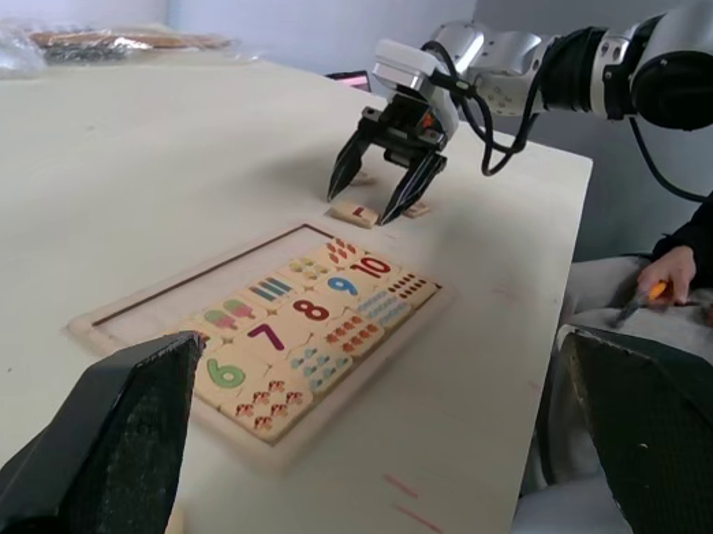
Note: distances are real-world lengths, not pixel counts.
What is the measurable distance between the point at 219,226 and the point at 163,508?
1.027 feet

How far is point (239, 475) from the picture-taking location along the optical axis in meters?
0.201

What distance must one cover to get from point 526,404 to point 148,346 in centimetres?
23.6

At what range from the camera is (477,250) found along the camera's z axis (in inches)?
16.96

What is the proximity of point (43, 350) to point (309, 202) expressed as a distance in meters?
0.250

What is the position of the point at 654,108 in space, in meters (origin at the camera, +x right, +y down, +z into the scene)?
(0.204, -0.108, 0.380)

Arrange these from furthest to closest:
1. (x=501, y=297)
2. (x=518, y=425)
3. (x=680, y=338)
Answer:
(x=680, y=338) > (x=501, y=297) > (x=518, y=425)

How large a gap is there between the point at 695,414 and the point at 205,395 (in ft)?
0.646

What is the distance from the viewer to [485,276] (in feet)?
1.297

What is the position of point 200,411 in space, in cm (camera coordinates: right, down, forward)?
(-6.6, 6.1, 22.2)

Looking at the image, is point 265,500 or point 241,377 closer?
point 265,500

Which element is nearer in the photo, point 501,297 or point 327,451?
point 327,451

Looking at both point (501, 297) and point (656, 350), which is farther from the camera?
point (501, 297)

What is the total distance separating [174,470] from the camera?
0.269ft

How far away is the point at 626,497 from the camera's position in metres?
0.080

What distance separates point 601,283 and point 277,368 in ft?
2.714

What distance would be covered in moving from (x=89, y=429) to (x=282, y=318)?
23.0 cm

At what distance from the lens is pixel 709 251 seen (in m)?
0.966

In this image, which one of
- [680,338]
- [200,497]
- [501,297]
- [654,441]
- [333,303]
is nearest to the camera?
[654,441]

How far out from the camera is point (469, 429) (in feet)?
0.826

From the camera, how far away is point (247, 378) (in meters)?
0.242

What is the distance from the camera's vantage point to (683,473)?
70 mm

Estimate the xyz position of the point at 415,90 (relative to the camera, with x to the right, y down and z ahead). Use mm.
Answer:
(43, -130, 404)
